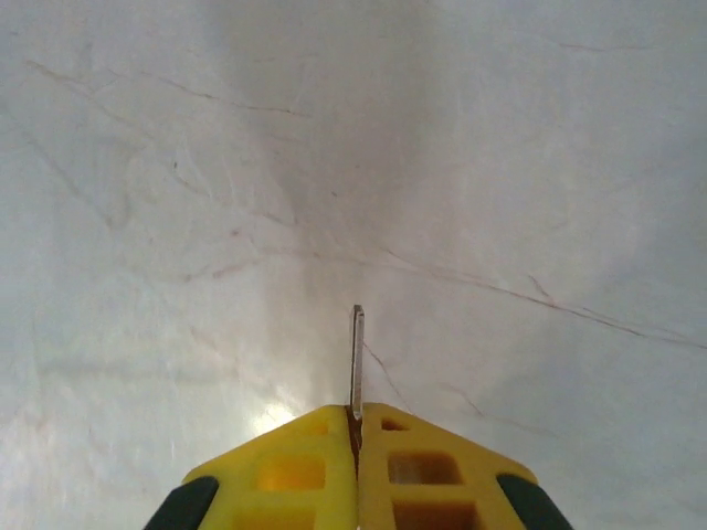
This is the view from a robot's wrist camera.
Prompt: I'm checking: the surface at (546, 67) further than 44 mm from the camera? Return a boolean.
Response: true

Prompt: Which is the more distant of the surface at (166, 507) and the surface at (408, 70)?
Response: surface at (408, 70)

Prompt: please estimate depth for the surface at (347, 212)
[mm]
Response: 103

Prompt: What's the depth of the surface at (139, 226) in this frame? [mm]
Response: 117

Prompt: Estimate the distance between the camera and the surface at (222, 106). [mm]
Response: 109

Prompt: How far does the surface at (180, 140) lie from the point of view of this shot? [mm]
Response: 113

